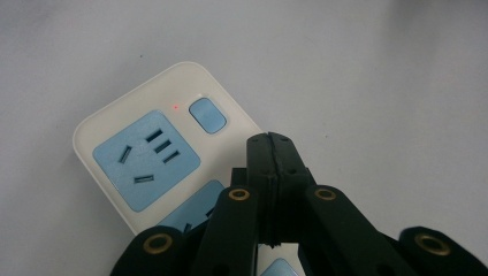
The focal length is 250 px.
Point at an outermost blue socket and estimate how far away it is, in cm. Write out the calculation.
Pixel: (146, 158)
Edges: (113, 183), (178, 133)
Size in the image = sqrt((178 - 113)^2 + (183 - 133)^2) = 82 px
Real size ≈ 3.4 cm
Distance from the camera = focal length * real size / size in the image = 250 * 3.4 / 82 = 10.4 cm
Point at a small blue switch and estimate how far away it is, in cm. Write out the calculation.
Pixel: (207, 115)
Edges: (196, 102), (219, 129)
Size in the image = sqrt((219 - 196)^2 + (129 - 102)^2) = 35 px
Real size ≈ 1.7 cm
Distance from the camera = focal length * real size / size in the image = 250 * 1.7 / 35 = 12.1 cm
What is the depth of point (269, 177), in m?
0.077
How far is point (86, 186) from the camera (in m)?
0.129
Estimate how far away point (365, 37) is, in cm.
18.9
